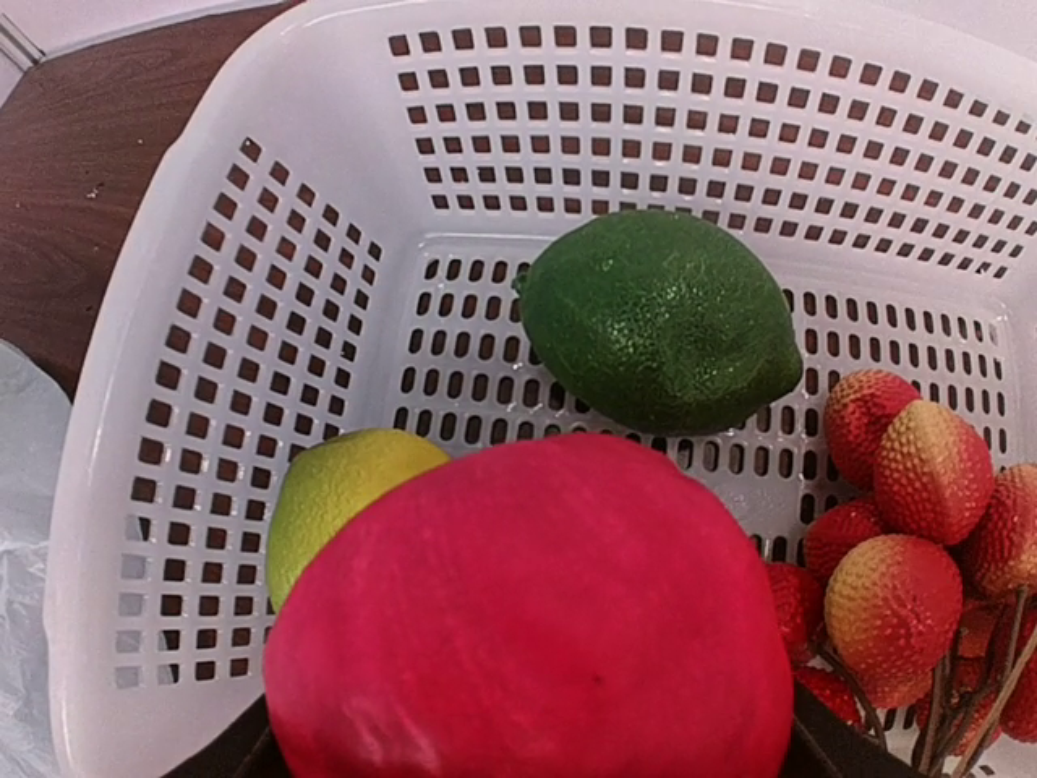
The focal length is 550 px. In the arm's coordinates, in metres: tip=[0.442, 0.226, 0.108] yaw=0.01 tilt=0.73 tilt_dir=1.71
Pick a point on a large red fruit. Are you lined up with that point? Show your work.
Large red fruit: pixel (548, 608)
Where the gripper would land if lowered straight down: (535, 680)
Error right in the picture ≈ 0.006 m
Error up in the picture ≈ 0.017 m
Picture right, in the arm's axes = (cos(yaw), sin(yaw)) = (cos(0.01), sin(0.01)) = (1.000, 0.010)
Picture up, in the arm's axes = (-sin(yaw), cos(yaw)) = (-0.010, 1.000)
Move = error right · picture right + error up · picture up = 0.006 · (1.000, 0.010) + 0.017 · (-0.010, 1.000) = (0.006, 0.017) m
New position = tip + move = (0.442, 0.226) + (0.006, 0.017) = (0.448, 0.243) m
Distance to move = √(0.006² + 0.017²) = 0.018 m
Lined up (within 0.02 m)? 0.018 < 0.02, so yes
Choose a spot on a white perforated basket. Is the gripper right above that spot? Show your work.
White perforated basket: pixel (350, 201)
Where the gripper would land if lowered straight down: (535, 680)
Error right in the picture ≈ -0.070 m
Error up in the picture ≈ 0.145 m
Picture right, in the arm's axes = (cos(yaw), sin(yaw)) = (cos(0.01), sin(0.01)) = (1.000, 0.010)
Picture up, in the arm's axes = (-sin(yaw), cos(yaw)) = (-0.010, 1.000)
Move = error right · picture right + error up · picture up = -0.070 · (1.000, 0.010) + 0.145 · (-0.010, 1.000) = (-0.071, 0.144) m
New position = tip + move = (0.442, 0.226) + (-0.071, 0.144) = (0.371, 0.370) m
Distance to move = √((-0.071)² + 0.144²) = 0.161 m
Lined up (within 0.02 m)? 0.161 ≥ 0.02, so no
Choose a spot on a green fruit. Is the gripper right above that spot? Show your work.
Green fruit: pixel (653, 315)
Where the gripper would land if lowered straight down: (535, 680)
Error right in the picture ≈ 0.029 m
Error up in the picture ≈ 0.083 m
Picture right, in the arm's axes = (cos(yaw), sin(yaw)) = (cos(0.01), sin(0.01)) = (1.000, 0.010)
Picture up, in the arm's axes = (-sin(yaw), cos(yaw)) = (-0.010, 1.000)
Move = error right · picture right + error up · picture up = 0.029 · (1.000, 0.010) + 0.083 · (-0.010, 1.000) = (0.028, 0.083) m
New position = tip + move = (0.442, 0.226) + (0.028, 0.083) = (0.470, 0.309) m
Distance to move = √(0.028² + 0.083²) = 0.088 m
Lined up (within 0.02 m)? 0.088 ≥ 0.02, so no
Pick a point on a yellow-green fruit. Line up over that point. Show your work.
Yellow-green fruit: pixel (344, 474)
Where the gripper would land if lowered straight down: (535, 680)
Error right in the picture ≈ -0.050 m
Error up in the picture ≈ 0.043 m
Picture right, in the arm's axes = (cos(yaw), sin(yaw)) = (cos(0.01), sin(0.01)) = (1.000, 0.010)
Picture up, in the arm's axes = (-sin(yaw), cos(yaw)) = (-0.010, 1.000)
Move = error right · picture right + error up · picture up = -0.050 · (1.000, 0.010) + 0.043 · (-0.010, 1.000) = (-0.050, 0.042) m
New position = tip + move = (0.442, 0.226) + (-0.050, 0.042) = (0.392, 0.268) m
Distance to move = √((-0.050)² + 0.042²) = 0.065 m
Lined up before moving (within 0.02 m)? 0.065 ≥ 0.02, so no
